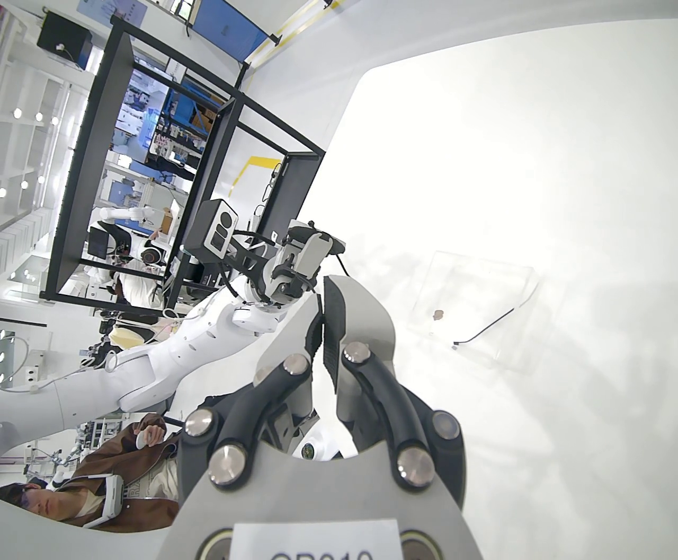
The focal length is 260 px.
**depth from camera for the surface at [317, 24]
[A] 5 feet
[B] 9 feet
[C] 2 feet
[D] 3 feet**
B

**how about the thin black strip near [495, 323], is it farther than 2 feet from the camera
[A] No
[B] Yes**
A

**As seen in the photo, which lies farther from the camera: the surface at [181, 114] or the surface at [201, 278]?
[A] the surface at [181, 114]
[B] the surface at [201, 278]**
A

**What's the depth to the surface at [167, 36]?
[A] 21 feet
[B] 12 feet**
B

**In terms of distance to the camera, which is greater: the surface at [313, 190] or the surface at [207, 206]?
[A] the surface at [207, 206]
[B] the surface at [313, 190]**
B

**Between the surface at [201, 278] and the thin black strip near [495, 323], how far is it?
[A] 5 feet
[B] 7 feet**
B

